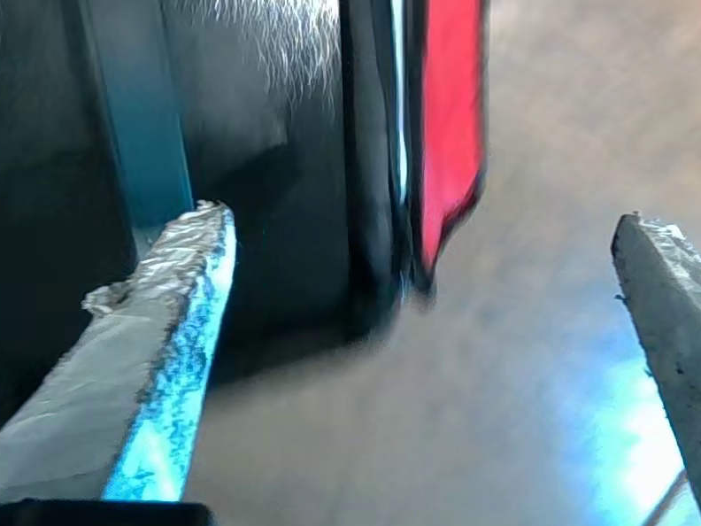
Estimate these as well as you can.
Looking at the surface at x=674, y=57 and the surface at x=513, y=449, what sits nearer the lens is the surface at x=674, y=57.
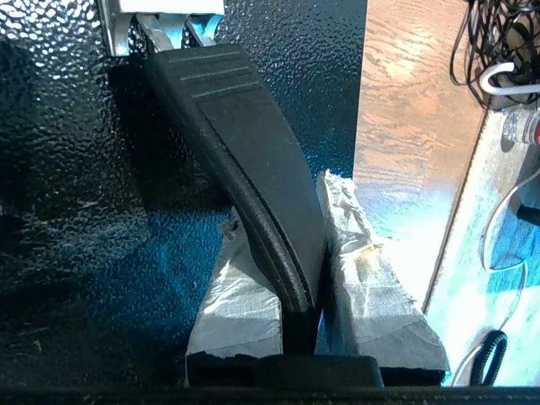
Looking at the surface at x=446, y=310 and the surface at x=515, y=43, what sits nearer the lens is the surface at x=515, y=43.
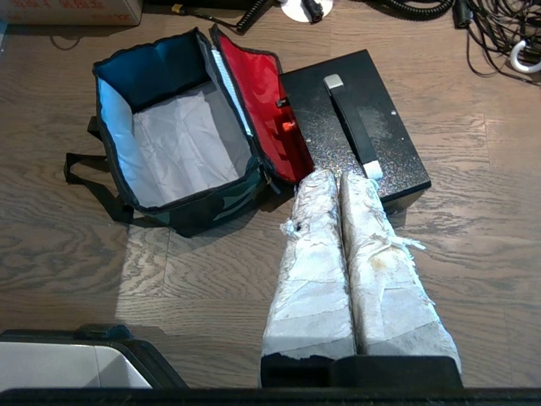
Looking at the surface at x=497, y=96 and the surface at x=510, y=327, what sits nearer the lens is the surface at x=510, y=327.
